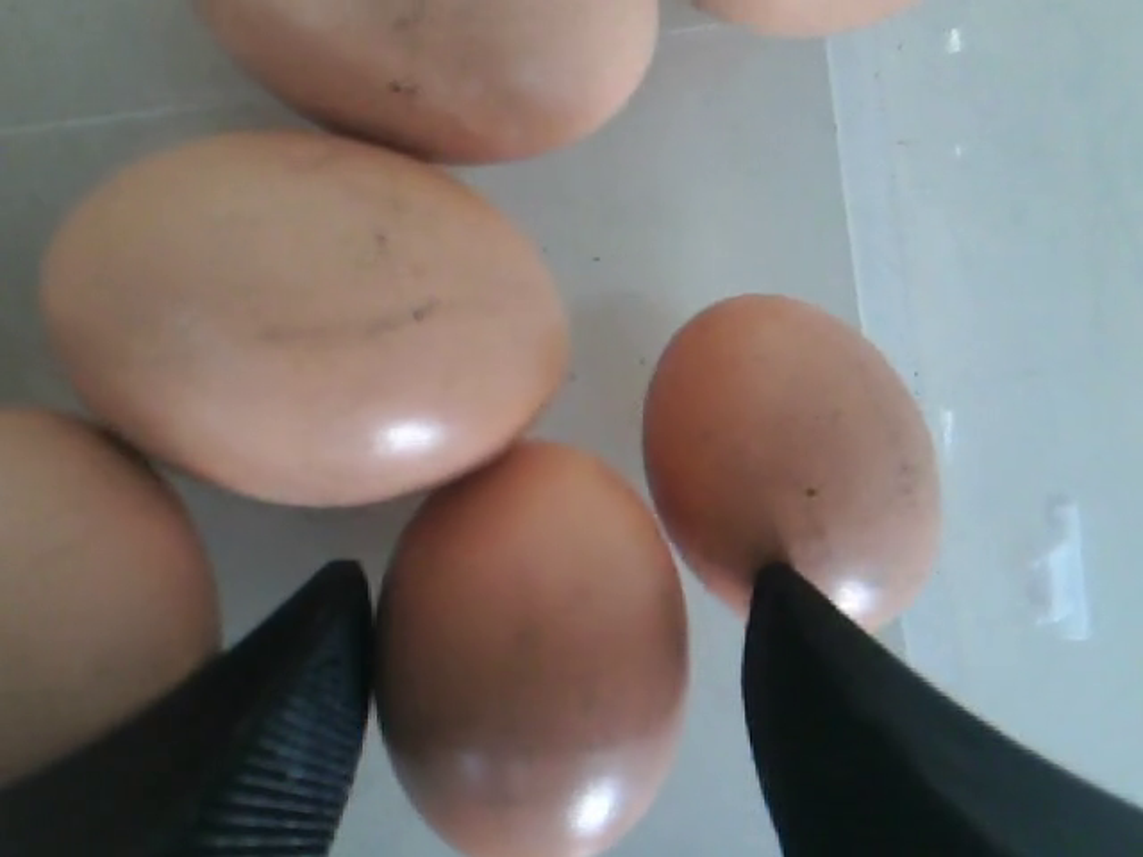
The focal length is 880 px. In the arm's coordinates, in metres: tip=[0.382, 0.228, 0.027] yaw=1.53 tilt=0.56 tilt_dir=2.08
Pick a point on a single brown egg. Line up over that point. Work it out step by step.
Single brown egg: pixel (531, 645)
Where the gripper would land: (564, 623)
Gap right in the picture: about -0.010 m
Gap up in the picture: about 0.003 m
Picture right, in the arm's axes = (cos(yaw), sin(yaw)) = (cos(1.53), sin(1.53)) = (0.041, 0.999)
Picture up, in the arm's axes = (-sin(yaw), cos(yaw)) = (-0.999, 0.041)
Move = gap right * picture right + gap up * picture up = -0.010 * (0.041, 0.999) + 0.003 * (-0.999, 0.041) = (-0.003, -0.010) m
Goal = tip + move = (0.382, 0.228) + (-0.003, -0.010) = (0.379, 0.218) m
Length of the move = sqrt((-0.003)^2 + (-0.010)^2) = 0.010 m
Lined up before the move (within 0.02 m)? 0.010 < 0.02, so yes
